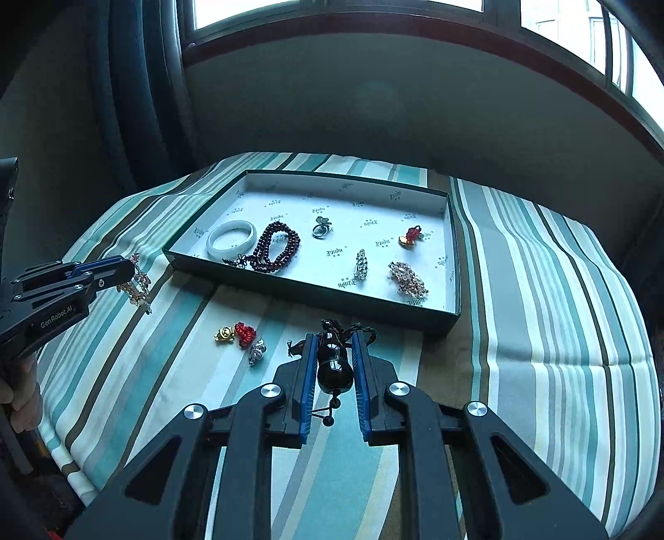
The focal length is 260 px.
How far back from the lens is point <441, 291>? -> approx. 25.1 cm
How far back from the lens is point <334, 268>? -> approx. 27.7 cm
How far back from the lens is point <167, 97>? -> approx. 57.0 cm
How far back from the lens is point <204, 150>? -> approx. 84.3 cm
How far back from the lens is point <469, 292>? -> approx. 25.1 cm
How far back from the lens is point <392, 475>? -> approx. 14.0 cm
